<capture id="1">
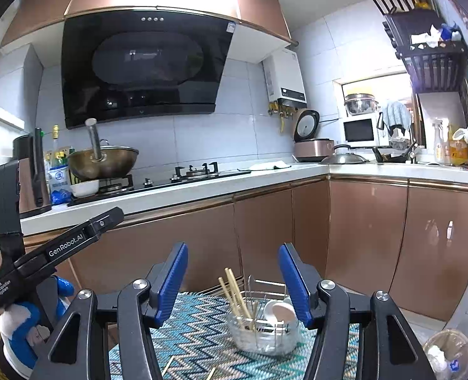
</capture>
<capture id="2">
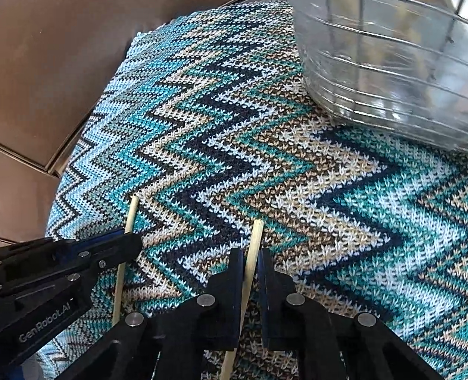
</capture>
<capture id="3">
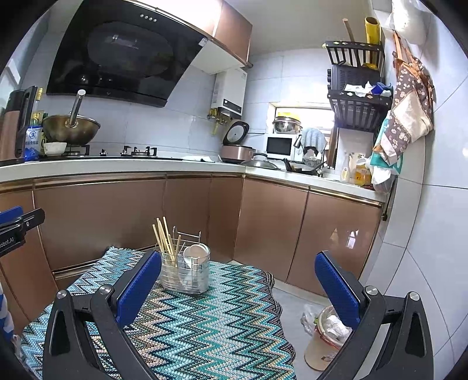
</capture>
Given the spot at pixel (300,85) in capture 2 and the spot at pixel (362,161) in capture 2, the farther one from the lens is the spot at pixel (300,85) in capture 2.
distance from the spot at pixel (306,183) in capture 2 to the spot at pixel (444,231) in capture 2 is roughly 89mm
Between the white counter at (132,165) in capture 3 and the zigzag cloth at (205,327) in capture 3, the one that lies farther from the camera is the white counter.
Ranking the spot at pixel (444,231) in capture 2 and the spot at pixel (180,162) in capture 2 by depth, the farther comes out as the spot at pixel (180,162) in capture 2.
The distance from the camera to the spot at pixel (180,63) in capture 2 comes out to 204mm.
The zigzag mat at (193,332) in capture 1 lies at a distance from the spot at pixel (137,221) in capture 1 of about 342mm.
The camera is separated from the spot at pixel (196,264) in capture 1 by 615mm.
